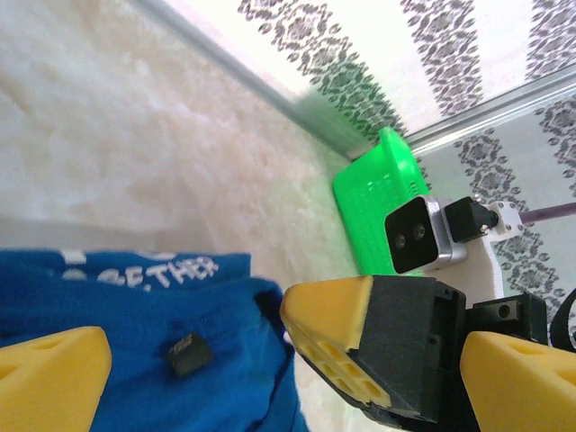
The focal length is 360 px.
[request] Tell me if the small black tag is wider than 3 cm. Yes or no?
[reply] No
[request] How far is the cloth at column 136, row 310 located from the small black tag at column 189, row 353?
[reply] About 3 cm.
